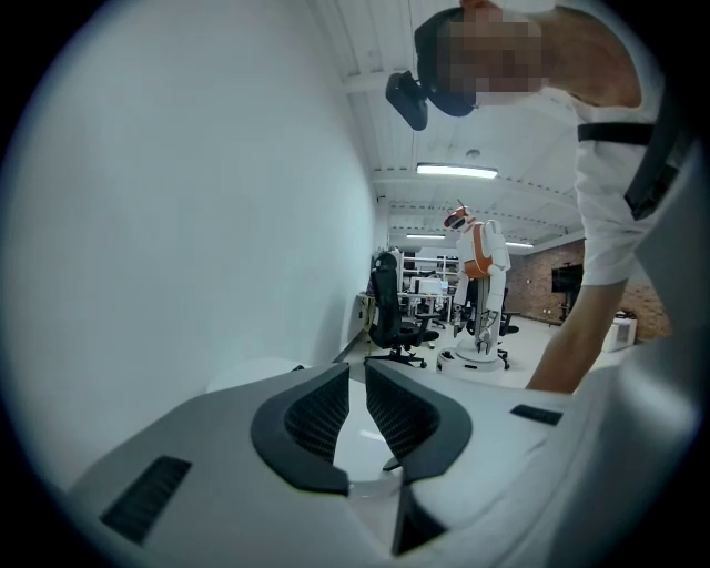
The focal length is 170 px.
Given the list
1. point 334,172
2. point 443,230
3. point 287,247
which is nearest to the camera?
point 287,247

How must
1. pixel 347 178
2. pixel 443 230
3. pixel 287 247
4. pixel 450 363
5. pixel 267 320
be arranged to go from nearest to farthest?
1. pixel 267 320
2. pixel 287 247
3. pixel 450 363
4. pixel 347 178
5. pixel 443 230

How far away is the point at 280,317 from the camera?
738mm

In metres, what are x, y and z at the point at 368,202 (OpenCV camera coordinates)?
(0.191, -1.267, 2.610)

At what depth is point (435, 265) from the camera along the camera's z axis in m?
4.33

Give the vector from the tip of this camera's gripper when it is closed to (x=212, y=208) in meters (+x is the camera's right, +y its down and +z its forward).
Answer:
(-0.437, -0.266, 0.274)

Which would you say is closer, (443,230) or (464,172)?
(464,172)

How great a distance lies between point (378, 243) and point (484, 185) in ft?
7.66

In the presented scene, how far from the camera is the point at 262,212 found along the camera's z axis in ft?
1.92

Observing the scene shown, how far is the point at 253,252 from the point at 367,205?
90.43 inches

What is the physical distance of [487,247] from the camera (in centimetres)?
98.4

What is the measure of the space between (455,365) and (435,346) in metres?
1.27

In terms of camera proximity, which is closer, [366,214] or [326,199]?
[326,199]

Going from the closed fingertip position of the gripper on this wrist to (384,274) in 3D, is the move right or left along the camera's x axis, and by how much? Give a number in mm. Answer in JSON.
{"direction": "right", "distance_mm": 216}

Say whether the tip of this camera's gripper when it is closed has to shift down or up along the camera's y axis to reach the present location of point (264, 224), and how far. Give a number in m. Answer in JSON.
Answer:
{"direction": "up", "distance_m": 0.275}

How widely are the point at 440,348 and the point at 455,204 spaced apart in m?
3.29

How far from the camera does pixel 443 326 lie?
3.33 metres

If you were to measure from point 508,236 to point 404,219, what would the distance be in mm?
3253

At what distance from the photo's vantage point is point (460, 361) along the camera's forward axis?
1023mm

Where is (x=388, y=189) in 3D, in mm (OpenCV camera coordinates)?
(663, -1899, 3244)

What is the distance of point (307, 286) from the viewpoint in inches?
38.55

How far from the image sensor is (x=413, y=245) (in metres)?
4.46

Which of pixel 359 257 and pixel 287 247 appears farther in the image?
pixel 359 257

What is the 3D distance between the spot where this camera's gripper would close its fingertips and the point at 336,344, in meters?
1.53

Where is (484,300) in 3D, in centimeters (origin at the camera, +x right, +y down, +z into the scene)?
(99.9, 16.3, 113.3)

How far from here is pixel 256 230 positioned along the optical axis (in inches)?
22.51

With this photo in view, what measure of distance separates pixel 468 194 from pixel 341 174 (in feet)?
10.06
